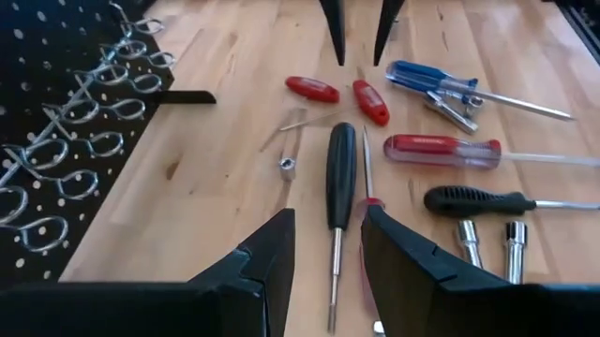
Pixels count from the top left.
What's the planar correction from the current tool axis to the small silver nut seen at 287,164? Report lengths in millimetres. 26 millimetres left; 42 millimetres down
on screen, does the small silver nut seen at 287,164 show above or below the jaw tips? above
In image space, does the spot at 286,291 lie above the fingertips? no
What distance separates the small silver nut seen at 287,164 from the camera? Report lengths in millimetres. 306 millimetres
